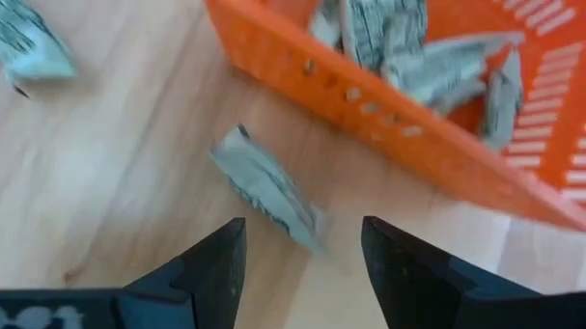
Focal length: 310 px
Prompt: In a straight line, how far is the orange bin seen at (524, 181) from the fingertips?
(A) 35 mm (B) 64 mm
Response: (B)

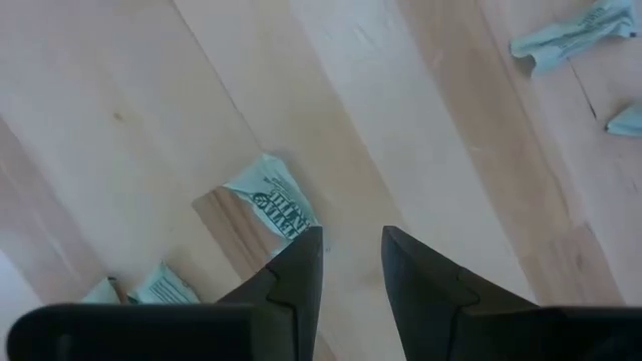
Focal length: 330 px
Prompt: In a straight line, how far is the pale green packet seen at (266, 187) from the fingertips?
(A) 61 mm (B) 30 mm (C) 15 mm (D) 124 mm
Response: (A)

